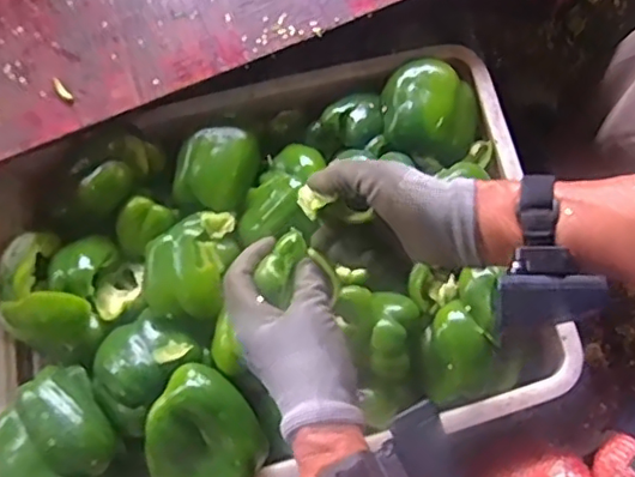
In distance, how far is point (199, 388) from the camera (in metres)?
0.58

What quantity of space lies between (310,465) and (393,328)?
0.19 m

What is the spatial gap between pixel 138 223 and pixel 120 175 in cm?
4.8

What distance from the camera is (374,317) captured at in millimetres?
601

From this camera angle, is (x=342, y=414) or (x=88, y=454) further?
(x=88, y=454)

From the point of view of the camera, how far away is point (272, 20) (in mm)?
638

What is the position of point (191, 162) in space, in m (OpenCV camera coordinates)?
(-0.113, -0.074, 0.647)

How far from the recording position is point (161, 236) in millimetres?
630

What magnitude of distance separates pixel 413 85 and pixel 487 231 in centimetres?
24.8

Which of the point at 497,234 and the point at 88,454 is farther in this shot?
the point at 88,454

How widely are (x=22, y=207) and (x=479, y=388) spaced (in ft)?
1.64

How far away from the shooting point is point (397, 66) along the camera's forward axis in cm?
67.7

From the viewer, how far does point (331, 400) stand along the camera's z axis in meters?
0.44

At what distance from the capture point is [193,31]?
2.128 feet

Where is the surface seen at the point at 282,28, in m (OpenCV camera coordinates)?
(-0.031, -0.202, 0.633)

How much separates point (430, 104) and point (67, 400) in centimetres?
39.8

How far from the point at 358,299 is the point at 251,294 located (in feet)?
0.45

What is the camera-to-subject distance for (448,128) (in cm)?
64.4

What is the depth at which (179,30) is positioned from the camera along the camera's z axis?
652mm

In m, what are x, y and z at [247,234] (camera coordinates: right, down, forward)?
(-0.060, -0.007, 0.643)
